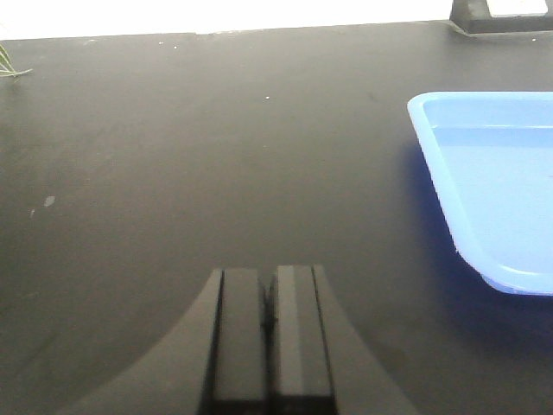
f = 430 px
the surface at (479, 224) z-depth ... 31.8 cm
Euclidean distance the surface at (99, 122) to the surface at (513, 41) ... 59.5 cm
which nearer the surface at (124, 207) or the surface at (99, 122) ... The surface at (124, 207)
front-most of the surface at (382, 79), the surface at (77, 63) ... The surface at (382, 79)
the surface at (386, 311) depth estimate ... 25.9 cm
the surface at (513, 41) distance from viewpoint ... 63.8 cm
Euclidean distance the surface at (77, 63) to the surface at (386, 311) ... 59.4 cm
